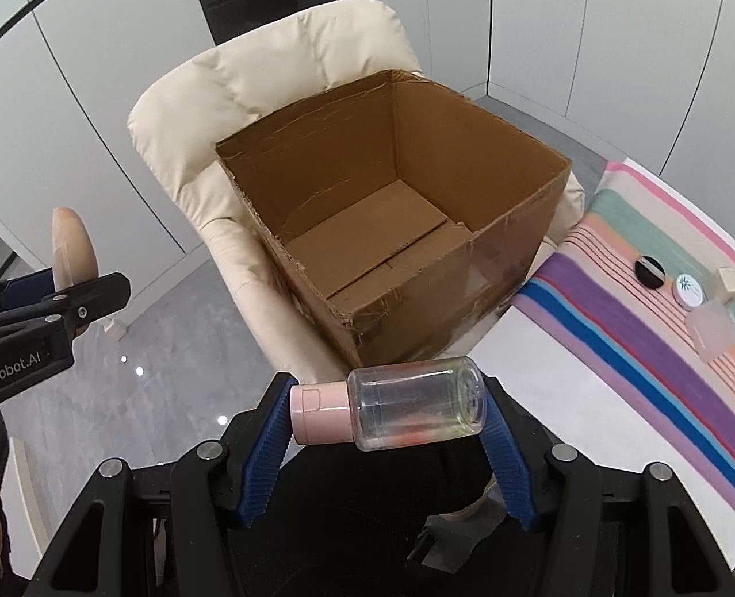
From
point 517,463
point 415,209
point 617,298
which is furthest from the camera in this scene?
point 415,209

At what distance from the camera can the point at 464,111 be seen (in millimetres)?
374

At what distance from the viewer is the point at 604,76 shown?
88.5 centimetres

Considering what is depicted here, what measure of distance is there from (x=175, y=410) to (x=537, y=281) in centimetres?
97.2

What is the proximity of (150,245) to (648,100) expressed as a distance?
174.5 cm

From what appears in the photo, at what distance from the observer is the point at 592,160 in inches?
44.83

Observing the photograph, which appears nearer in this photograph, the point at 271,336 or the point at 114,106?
the point at 271,336

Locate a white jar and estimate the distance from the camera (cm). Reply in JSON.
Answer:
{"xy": [688, 292], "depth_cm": 35.5}

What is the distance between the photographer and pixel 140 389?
3.078ft

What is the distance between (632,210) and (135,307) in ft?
4.576

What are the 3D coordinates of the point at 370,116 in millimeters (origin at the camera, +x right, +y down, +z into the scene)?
(3, -268, 474)

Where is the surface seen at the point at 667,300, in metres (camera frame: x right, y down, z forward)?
(0.428, 0.005, 0.372)

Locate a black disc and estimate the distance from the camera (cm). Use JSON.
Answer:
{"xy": [649, 272], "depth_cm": 38.5}

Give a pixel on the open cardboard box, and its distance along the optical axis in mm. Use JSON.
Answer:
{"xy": [399, 227], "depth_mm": 543}

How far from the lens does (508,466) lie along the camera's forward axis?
78 mm

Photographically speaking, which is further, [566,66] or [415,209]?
[566,66]

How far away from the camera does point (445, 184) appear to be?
50.0cm

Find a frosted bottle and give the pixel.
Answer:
(714, 325)

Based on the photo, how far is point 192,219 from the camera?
1.551ft

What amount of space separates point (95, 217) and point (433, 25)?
1.291 m

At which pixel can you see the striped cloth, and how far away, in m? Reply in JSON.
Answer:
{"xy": [640, 342], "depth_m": 0.355}

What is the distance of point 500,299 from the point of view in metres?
0.435

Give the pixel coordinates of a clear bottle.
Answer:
(416, 403)
